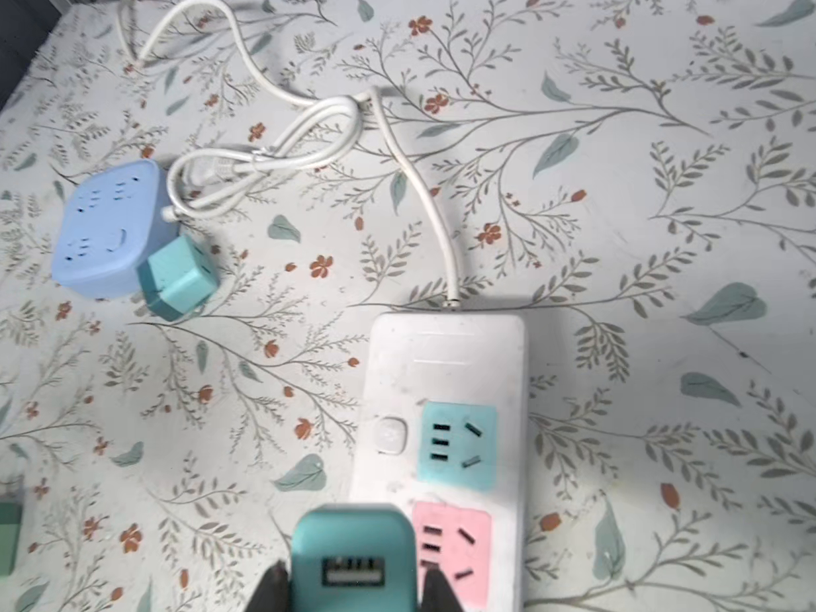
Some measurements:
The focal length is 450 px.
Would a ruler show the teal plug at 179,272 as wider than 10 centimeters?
Nope
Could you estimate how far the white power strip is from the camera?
20.0 centimeters
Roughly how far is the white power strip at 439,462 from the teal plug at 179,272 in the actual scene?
21.0 centimeters
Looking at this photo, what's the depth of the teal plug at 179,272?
30.3 centimeters
